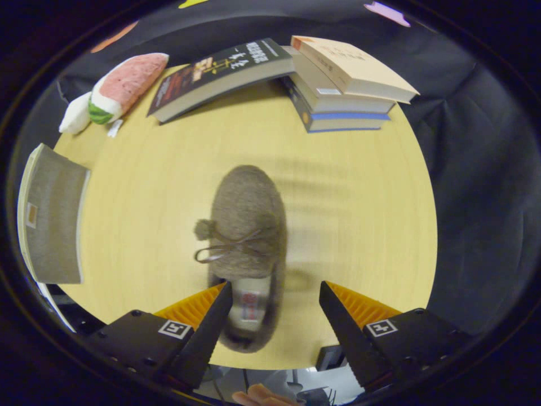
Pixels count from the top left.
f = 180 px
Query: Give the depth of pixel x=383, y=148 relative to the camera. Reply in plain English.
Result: The camera is 284mm from pixel x=383, y=148.
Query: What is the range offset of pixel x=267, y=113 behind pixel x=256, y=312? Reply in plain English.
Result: Around 112mm deeper.
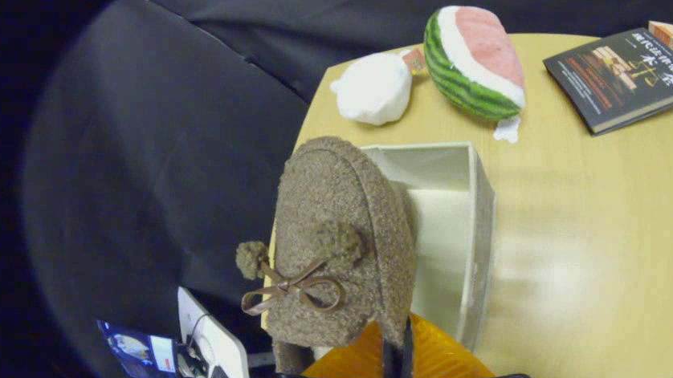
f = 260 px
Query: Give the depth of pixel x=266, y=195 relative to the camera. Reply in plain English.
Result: The camera is 1033mm from pixel x=266, y=195.
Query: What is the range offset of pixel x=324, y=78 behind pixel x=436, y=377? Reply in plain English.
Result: Around 659mm deeper.
